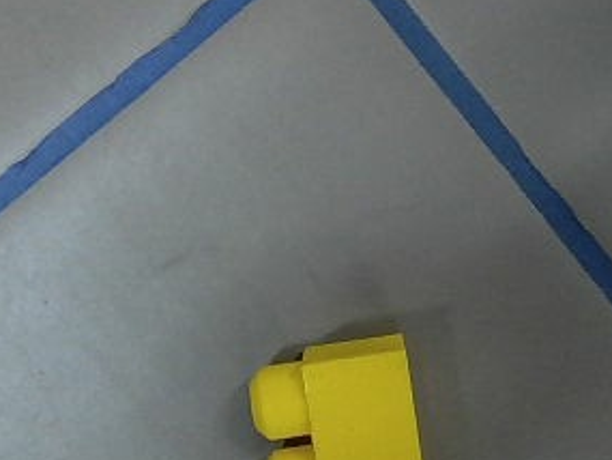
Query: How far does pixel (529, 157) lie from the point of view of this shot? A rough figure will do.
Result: 36 centimeters
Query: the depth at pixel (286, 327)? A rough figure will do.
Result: 37 centimeters
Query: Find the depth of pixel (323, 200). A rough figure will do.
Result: 37 centimeters
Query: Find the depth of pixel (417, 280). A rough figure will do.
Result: 37 centimeters
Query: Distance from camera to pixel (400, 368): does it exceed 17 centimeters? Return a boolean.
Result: true
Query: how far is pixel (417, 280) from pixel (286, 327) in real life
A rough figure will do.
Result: 5 centimeters
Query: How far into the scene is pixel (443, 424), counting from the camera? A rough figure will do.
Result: 37 centimeters
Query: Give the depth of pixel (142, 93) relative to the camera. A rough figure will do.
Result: 36 centimeters
